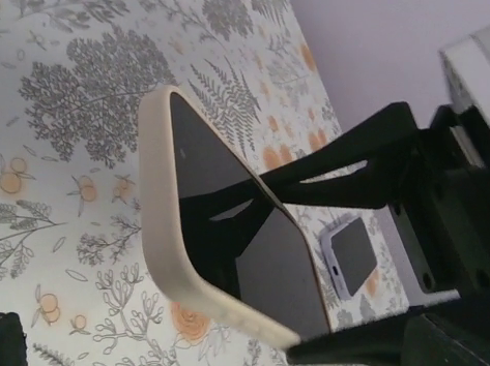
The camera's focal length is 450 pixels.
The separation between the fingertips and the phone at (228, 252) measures 0.053 m.
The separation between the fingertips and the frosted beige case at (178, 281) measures 0.028 m.
